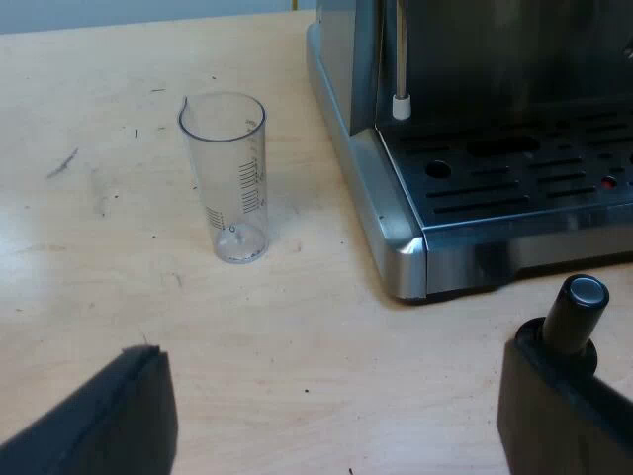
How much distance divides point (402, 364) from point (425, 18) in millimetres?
224

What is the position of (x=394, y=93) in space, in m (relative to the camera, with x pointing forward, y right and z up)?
(0.426, 0.049, 0.113)

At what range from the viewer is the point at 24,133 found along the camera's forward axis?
53.4 centimetres

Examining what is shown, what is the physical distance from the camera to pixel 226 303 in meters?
0.41

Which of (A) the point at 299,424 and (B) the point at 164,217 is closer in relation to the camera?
(A) the point at 299,424

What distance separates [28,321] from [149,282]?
0.08m

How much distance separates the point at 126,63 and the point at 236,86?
122 millimetres

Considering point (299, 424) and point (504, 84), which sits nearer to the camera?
point (299, 424)

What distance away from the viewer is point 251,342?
15.24 inches

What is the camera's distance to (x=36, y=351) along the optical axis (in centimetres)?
38.2

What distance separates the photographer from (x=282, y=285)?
0.42m

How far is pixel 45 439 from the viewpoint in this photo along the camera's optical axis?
0.08m

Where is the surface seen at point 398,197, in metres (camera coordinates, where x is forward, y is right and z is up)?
(0.400, 0.049, 0.037)

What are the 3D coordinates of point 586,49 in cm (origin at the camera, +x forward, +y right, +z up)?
(44.2, 19.1, 14.8)

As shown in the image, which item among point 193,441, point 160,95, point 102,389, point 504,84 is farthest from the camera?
point 160,95

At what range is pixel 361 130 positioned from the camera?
45.2 cm

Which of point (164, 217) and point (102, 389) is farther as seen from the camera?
point (164, 217)

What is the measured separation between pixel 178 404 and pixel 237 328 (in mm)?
62

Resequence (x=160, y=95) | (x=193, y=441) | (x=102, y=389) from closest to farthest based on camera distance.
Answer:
(x=102, y=389) → (x=193, y=441) → (x=160, y=95)

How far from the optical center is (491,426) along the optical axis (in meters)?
0.35

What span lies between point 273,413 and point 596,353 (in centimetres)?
20.3

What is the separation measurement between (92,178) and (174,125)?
0.09m

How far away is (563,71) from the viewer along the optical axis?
45.2 cm
